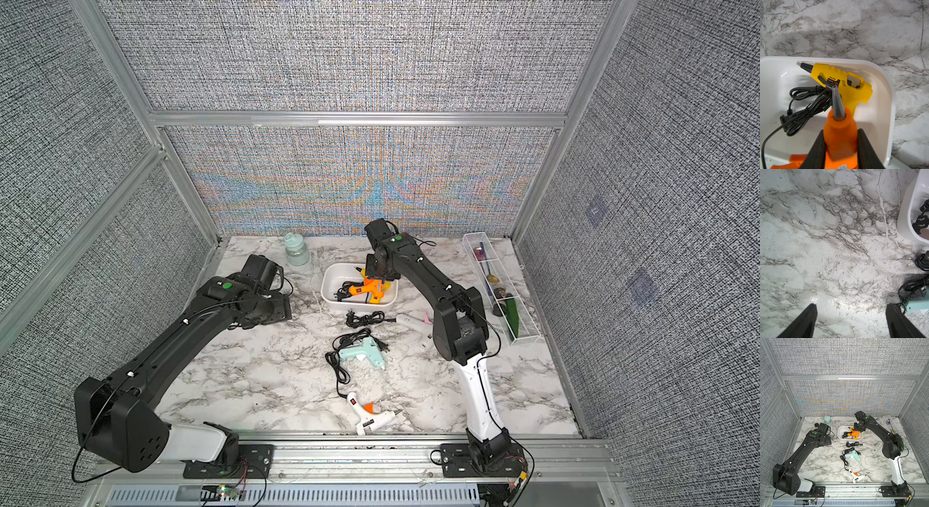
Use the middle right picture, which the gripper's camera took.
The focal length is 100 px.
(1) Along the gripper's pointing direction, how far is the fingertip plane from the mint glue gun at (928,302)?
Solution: 100 mm
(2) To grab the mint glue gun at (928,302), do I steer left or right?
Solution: Right
